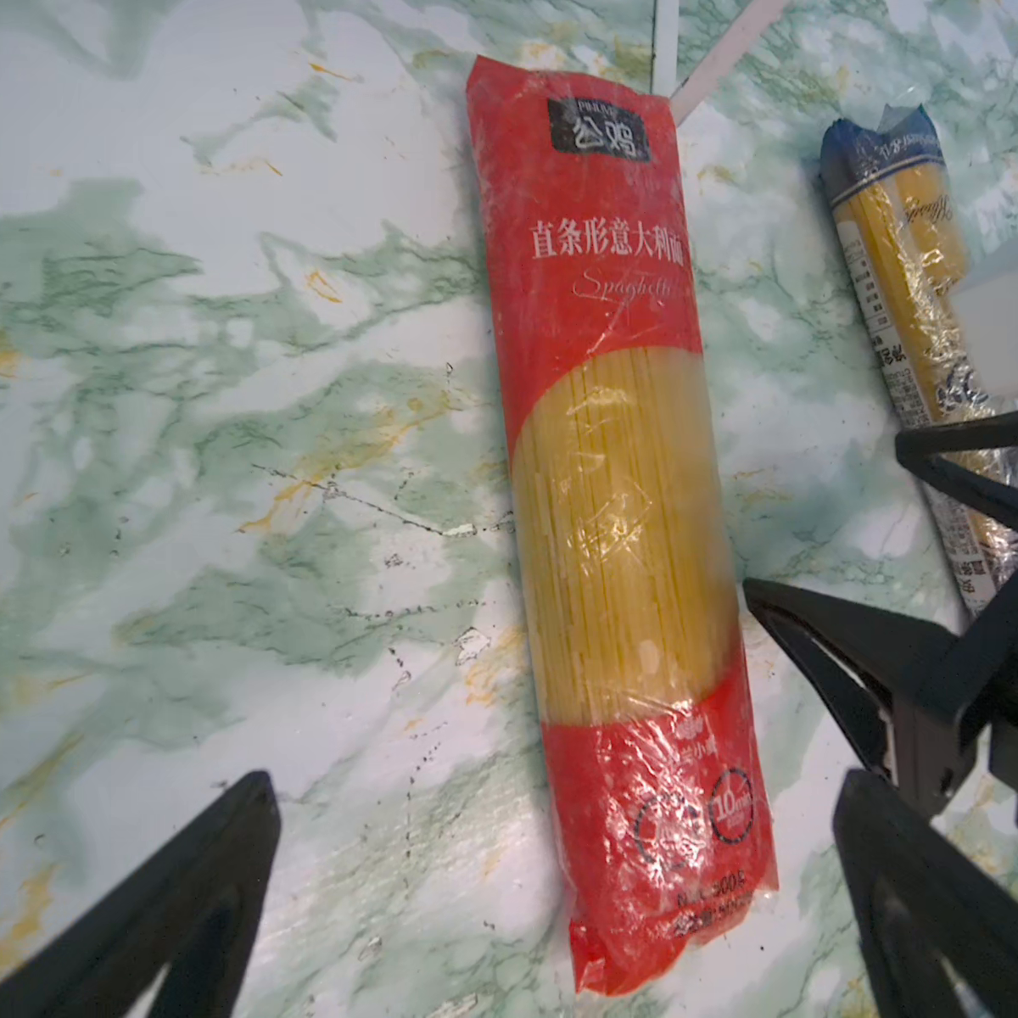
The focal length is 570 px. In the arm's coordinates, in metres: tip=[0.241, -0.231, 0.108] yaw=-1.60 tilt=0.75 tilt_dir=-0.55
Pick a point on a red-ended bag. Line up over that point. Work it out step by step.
Red-ended bag: pixel (612, 450)
Spot straight below the gripper: (418, 691)
Gap right in the picture: about 0.050 m
Gap up in the picture: about 0.070 m
Picture right, in the arm's axes = (cos(yaw), sin(yaw)) = (cos(-1.60), sin(-1.60)) = (-0.029, -1.000)
Picture up, in the arm's axes = (-sin(yaw), cos(yaw)) = (1.000, -0.029)
Move = gap right * picture right + gap up * picture up = 0.050 * (-0.029, -1.000) + 0.070 * (1.000, -0.029) = (0.069, -0.052) m
Goal = tip + move = (0.241, -0.231) + (0.069, -0.052) = (0.310, -0.283) m
Distance to move = sqrt(0.069^2 + (-0.052)^2) = 0.086 m
Lined up to begin with (within 0.02 m)? 0.086 >= 0.02, so no
